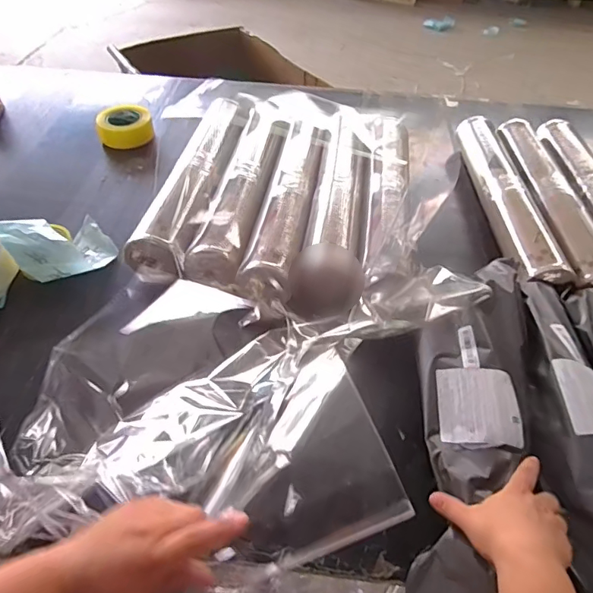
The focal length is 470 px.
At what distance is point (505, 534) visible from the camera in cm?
45.8

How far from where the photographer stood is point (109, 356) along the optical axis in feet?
1.755

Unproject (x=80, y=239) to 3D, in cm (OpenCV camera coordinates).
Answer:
(-38.5, -10.2, 81.9)

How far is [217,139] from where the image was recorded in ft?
3.162

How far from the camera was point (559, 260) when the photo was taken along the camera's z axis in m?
0.788

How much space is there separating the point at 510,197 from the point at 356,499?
0.696 metres

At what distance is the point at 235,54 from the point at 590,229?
1.398 m

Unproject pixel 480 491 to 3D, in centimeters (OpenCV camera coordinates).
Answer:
(20.6, 21.9, 54.1)

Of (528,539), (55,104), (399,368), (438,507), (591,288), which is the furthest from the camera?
(55,104)

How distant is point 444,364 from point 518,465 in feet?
0.502

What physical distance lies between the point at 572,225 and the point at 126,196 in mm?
847

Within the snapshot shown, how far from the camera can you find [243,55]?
5.719ft

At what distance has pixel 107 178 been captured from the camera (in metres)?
0.953

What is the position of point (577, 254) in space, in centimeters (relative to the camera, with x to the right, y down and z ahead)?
(48.5, -7.3, 83.4)

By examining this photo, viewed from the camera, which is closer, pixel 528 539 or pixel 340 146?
pixel 528 539

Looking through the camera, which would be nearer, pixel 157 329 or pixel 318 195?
pixel 157 329

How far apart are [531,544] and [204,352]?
41.6 centimetres

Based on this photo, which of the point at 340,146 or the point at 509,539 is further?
the point at 340,146

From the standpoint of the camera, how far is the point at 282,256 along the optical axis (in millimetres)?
750

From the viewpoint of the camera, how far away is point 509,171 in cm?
94.7

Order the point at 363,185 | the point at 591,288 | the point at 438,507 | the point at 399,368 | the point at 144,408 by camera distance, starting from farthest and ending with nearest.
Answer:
the point at 363,185 > the point at 591,288 > the point at 399,368 > the point at 144,408 > the point at 438,507

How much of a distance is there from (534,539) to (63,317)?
656 millimetres

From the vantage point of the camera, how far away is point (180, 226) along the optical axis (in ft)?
2.650
